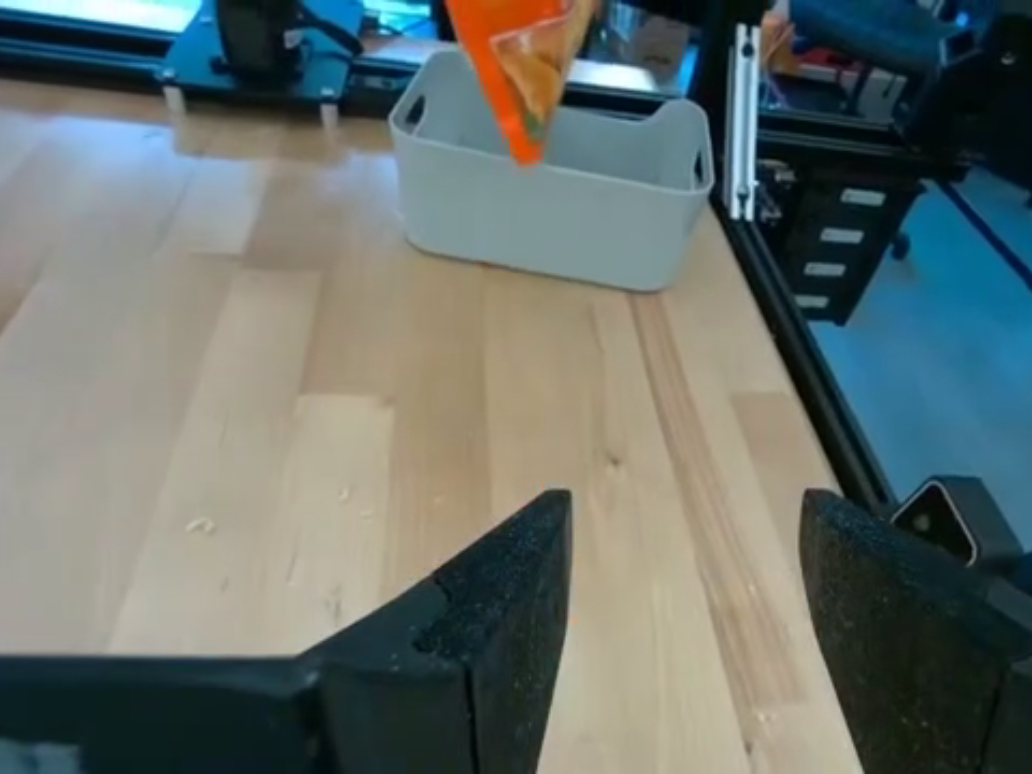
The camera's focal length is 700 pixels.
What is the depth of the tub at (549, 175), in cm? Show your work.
Real span ≈ 18.4 cm
Edges: (392, 137), (702, 209)
Span in the image = sqrt((702 - 392)^2 + (209 - 137)^2) = 318 px
Depth = focal length * real span / span in the image = 700 * 18.4 / 318 = 40.5 cm
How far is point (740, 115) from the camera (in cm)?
55.8
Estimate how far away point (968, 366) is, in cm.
198.8
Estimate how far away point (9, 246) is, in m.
0.38
